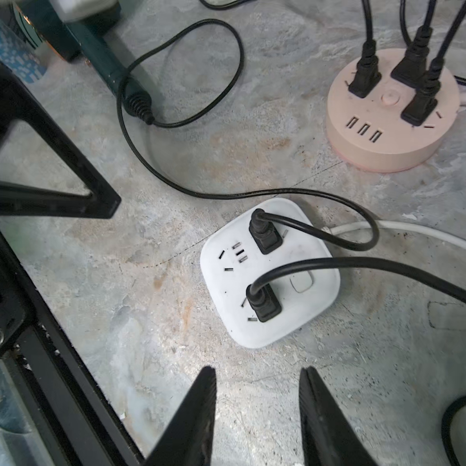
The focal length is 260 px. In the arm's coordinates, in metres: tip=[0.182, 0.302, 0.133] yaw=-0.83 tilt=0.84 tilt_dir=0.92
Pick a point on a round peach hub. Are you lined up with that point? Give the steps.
Round peach hub: at (392, 114)
Spot straight below the gripper: (287, 359)
Error right in the image ≈ 0.101 m
Error up in the image ≈ 0.185 m
Image right, in the arm's axes = (cos(yaw), sin(yaw)) = (cos(-0.83), sin(-0.83)) = (0.675, -0.738)
Image up, in the arm's axes = (-sin(yaw), cos(yaw)) = (0.738, 0.675)
Move = error right * image right + error up * image up = 0.101 * (0.675, -0.738) + 0.185 * (0.738, 0.675) = (0.205, 0.050) m
New position = tip + move = (0.182, 0.302) + (0.205, 0.050) = (0.387, 0.352) m
Distance to move = sqrt(0.205^2 + 0.050^2) = 0.211 m
Lined up (within 0.02 m)? 0.211 >= 0.02, so no
